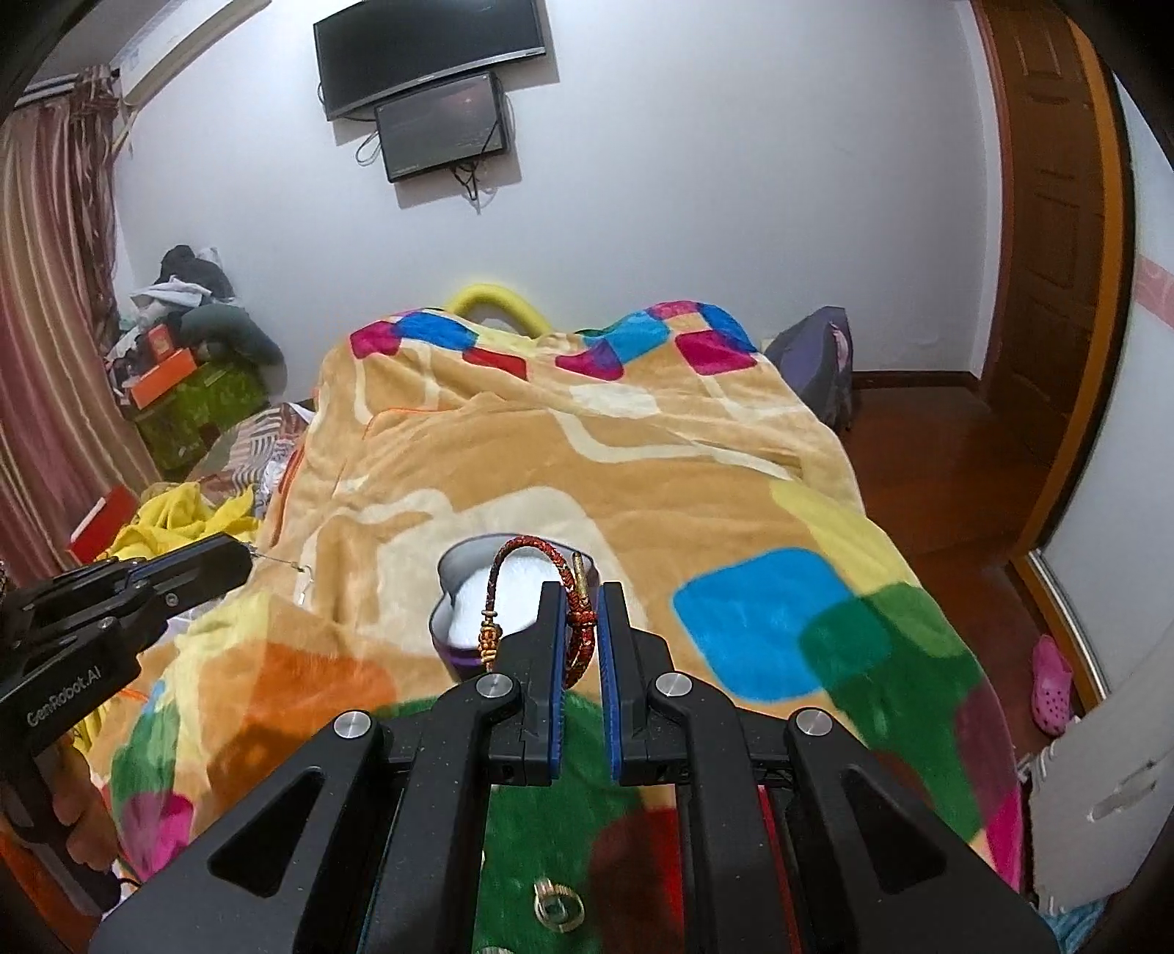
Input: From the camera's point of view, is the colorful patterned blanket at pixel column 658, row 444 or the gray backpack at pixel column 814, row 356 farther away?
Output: the gray backpack
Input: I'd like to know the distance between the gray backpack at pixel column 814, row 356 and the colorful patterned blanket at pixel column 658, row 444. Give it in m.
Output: 1.137 m
